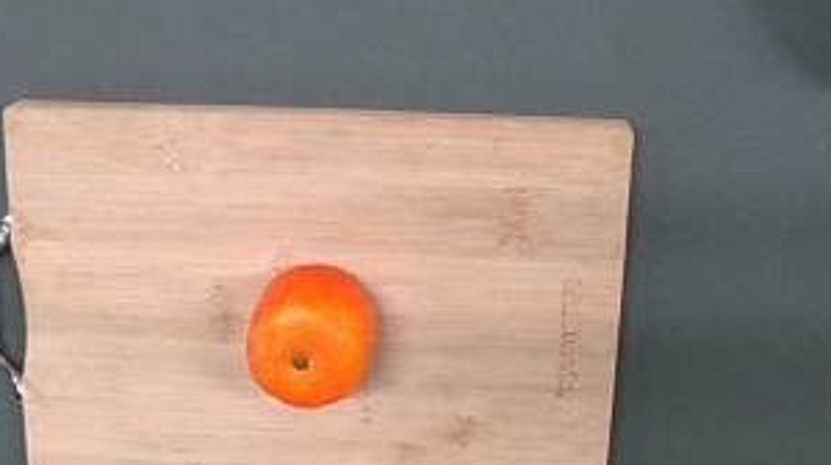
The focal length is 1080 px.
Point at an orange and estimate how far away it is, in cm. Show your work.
Location: (311, 330)
Opposite edges: (311, 264), (311, 405)
Apparent size = 405 - 264 = 141 px
Physical size ≈ 7.1 cm
Distance = focal length × physical size / apparent size = 1080 × 7.1 / 141 = 54.4 cm
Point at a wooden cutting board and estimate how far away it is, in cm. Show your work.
Location: (483, 225)
Opposite edges: (26, 301), (615, 329)
Apparent size = √((615 - 26)² + (329 - 301)²) = 590 px
Physical size ≈ 32.2 cm
Distance = focal length × physical size / apparent size = 1080 × 32.2 / 590 = 58.9 cm
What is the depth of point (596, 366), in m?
0.58
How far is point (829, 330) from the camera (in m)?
0.58
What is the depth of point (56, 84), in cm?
57.1
